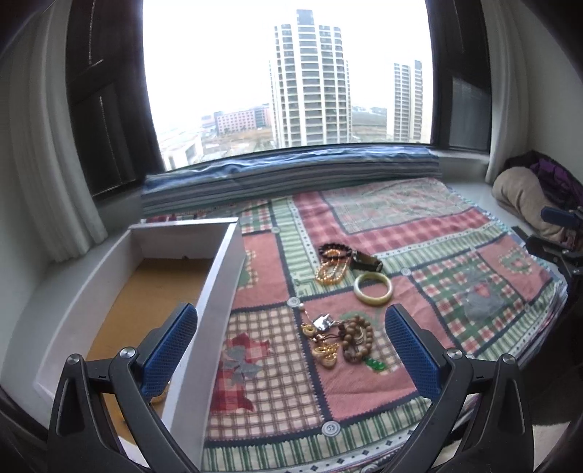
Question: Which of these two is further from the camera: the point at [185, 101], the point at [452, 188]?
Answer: The point at [452, 188].

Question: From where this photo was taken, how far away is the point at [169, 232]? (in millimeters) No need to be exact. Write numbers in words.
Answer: Four hundred eighty-one millimetres.

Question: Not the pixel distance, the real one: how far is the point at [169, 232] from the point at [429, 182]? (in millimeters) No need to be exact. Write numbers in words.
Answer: Nine hundred twenty-four millimetres.

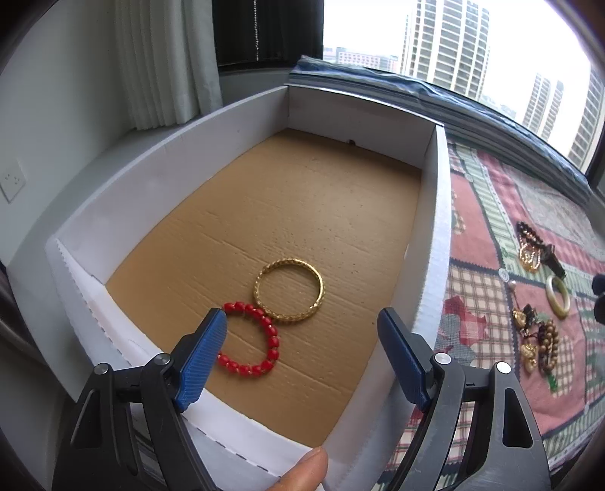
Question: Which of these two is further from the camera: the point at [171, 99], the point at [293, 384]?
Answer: The point at [171, 99].

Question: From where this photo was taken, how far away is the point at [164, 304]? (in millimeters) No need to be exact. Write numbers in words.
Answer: Two hundred four millimetres.

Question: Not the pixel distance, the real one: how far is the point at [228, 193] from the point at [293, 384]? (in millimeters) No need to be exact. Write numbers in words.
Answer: Two hundred fifty-four millimetres.

